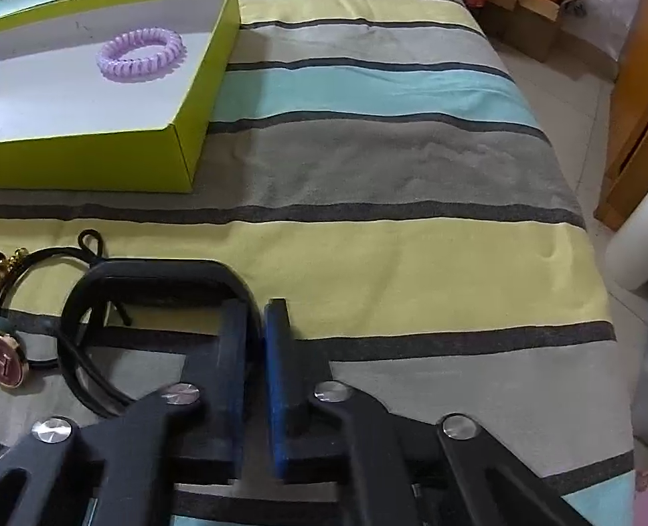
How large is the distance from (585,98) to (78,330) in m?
1.450

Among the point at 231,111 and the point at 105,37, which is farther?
the point at 105,37

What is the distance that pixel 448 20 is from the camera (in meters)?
0.240

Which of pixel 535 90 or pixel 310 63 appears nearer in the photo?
pixel 310 63

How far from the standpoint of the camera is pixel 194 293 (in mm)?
125

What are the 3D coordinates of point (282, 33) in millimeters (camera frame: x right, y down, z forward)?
(-21, -139, 223)

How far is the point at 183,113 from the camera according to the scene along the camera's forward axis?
13.5 cm

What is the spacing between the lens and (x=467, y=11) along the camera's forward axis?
25.8 centimetres

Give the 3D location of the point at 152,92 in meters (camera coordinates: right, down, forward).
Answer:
(-0.088, -0.088, 0.187)

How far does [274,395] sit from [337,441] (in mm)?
17

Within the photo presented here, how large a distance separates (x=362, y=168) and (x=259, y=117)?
56 mm

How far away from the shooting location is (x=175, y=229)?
0.147 m

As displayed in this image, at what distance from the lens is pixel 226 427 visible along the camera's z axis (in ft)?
0.245

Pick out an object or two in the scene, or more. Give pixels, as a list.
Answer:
- black bracelet (147, 276)

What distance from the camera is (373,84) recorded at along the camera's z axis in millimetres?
195

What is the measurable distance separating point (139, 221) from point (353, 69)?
136 mm

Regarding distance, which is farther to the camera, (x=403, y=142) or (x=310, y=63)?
(x=310, y=63)

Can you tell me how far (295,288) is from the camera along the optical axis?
13.8 centimetres
